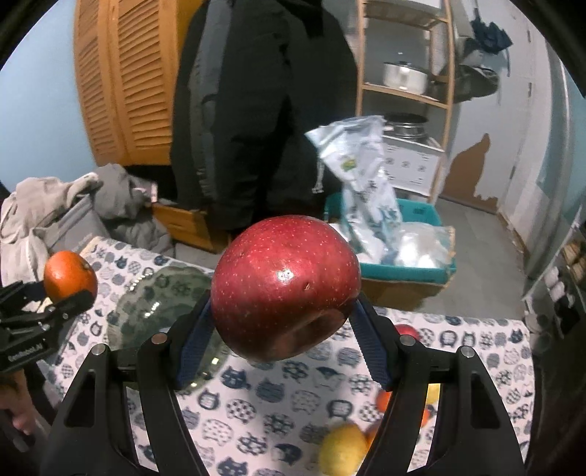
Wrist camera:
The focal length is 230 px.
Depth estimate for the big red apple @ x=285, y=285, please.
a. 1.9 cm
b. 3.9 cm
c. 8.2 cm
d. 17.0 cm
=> c
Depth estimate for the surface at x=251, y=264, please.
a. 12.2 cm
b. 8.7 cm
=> b
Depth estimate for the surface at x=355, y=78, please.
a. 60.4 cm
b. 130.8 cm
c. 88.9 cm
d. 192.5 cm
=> a
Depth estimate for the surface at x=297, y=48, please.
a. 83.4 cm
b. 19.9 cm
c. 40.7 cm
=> c
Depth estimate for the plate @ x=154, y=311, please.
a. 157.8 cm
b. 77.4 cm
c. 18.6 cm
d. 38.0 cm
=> d
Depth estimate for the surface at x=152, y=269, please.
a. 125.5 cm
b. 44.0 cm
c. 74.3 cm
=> b
